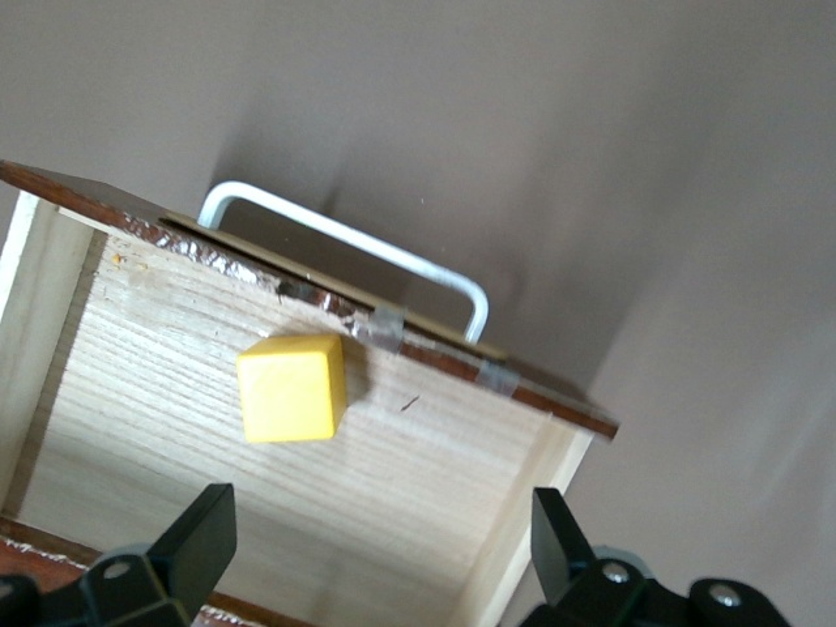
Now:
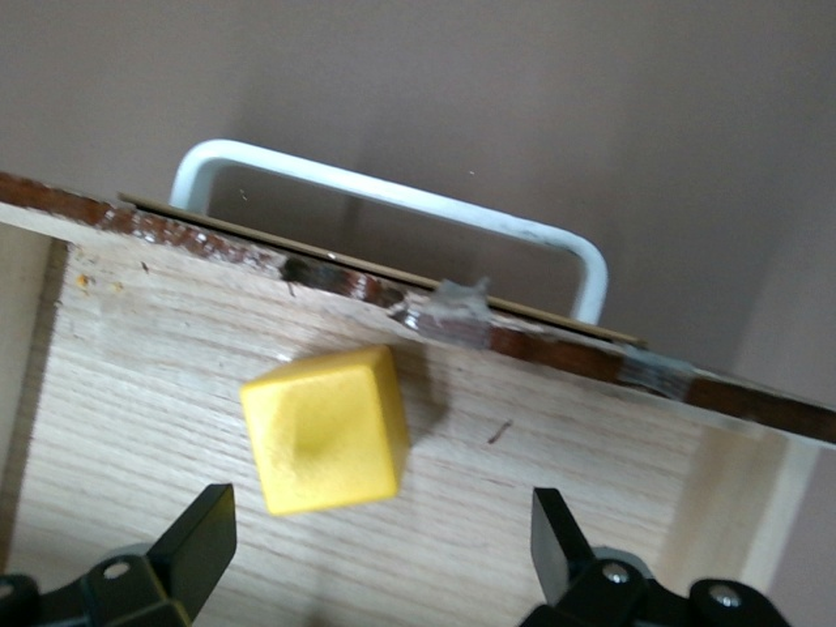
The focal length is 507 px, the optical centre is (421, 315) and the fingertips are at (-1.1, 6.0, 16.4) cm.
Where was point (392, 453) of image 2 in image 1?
[334, 411]
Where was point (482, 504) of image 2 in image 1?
[392, 451]
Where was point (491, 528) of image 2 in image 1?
[396, 467]
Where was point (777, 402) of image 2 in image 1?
[564, 407]
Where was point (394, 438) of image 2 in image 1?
[336, 401]
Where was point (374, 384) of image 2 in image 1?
[327, 365]
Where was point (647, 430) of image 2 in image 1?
[509, 413]
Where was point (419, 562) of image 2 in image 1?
[344, 485]
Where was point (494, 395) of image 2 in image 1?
[409, 377]
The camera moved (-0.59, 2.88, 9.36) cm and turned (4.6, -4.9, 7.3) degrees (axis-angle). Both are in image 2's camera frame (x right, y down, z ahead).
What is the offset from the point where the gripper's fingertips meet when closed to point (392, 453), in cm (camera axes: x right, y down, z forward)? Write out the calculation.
Same point in image 1: (334, 411)
Lens distortion: small
With the camera's turn undone = (334, 411) rotated by (-4.6, 4.9, -7.3) degrees = (392, 460)
Disparity in y = 460 − 453 = 7 px, too small to triangulate
Estimated depth ≈ 18.1 cm
Right of the camera = (x − centre x) × depth / focal length = (392 − 421) × 18.1 / 507 = -1.0 cm
Down from the camera = (y − centre y) × depth / focal length = (453 − 315) × 18.1 / 507 = 4.9 cm
From the fingertips = (right, down, depth) − fingertips = (-1.0, 4.9, 18.1) − (-1.1, 6.0, 16.4) = (0.1, -1.1, 1.7) cm
If I closed now, would that point be between the fingertips? no
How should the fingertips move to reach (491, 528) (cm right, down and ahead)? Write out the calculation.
Same point in image 1: (396, 467)
Lens distortion: small
With the camera's turn undone = (396, 467) rotated by (-4.6, 4.9, -7.3) degrees = (462, 512)
Disparity in x = 462 − 491 = -29 px
Pixels from centre = 462 − 421 = 41 px
Depth = (focal length × move right − pixels from centre × move ahead) / disparity = (507 × (-0.59) − 41 × 9.36) / (-29) = (-299.13 − 383.76) / (-29) = -682.89 / (-29) = 23.5 cm
Right of the camera = (x − centre x) × depth / focal length = (491 − 421) × 23.5 / 507 = 3.2 cm
Down from the camera = (y − centre y) × depth / focal length = (528 − 315) × 23.5 / 507 = 9.9 cm
From the fingertips = (right, down, depth) − fingertips = (3.2, 9.9, 23.5) − (-1.1, 6.0, 16.4) = (4.3, 3.9, 7.1) cm
If I closed now, would that point be between the fingertips? no
